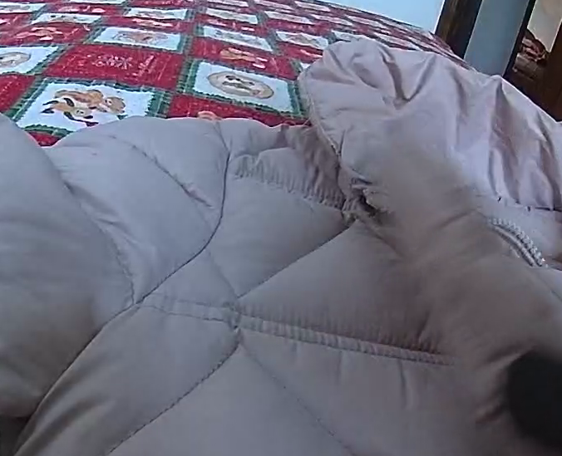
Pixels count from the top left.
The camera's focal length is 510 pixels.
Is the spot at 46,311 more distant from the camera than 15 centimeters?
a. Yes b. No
b
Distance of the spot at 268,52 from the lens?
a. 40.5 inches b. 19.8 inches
b
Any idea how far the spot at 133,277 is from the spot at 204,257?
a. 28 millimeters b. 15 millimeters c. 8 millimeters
a
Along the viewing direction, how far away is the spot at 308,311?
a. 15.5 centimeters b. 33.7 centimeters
a
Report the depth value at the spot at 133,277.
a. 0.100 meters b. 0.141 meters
b
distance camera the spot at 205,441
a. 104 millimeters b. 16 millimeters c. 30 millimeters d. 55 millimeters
a
